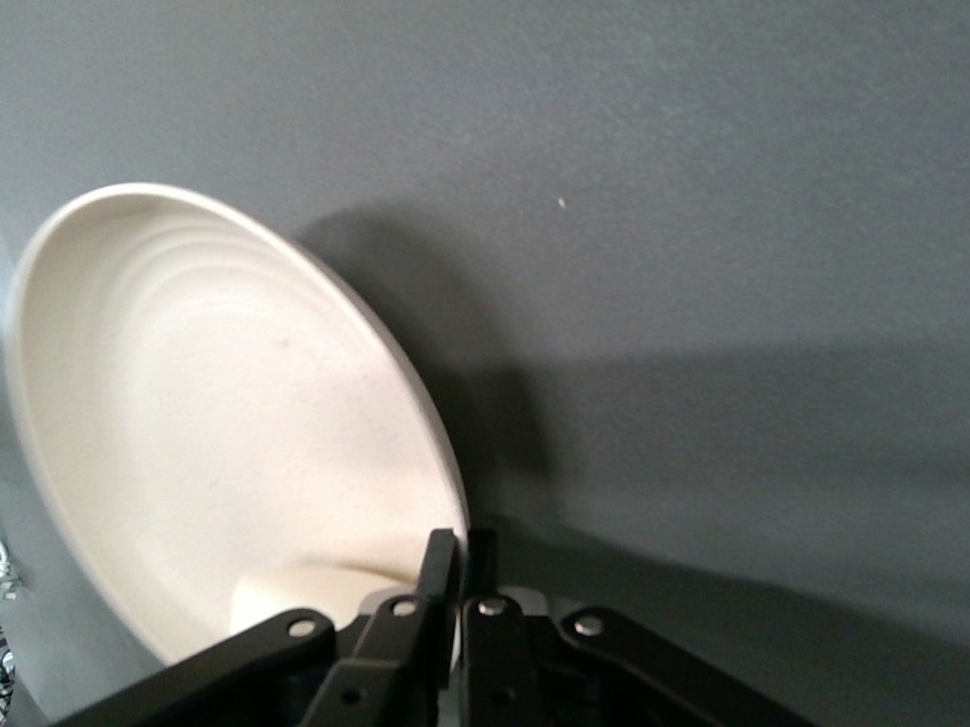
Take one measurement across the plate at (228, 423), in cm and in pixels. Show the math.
Physical size ≈ 13.0 cm
Edges: (144, 183), (279, 569)
Size in pixels = √((279 - 144)² + (569 - 183)²) = 409 px
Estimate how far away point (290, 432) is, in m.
0.198
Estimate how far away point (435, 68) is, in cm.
15.3
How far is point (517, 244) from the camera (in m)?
0.151
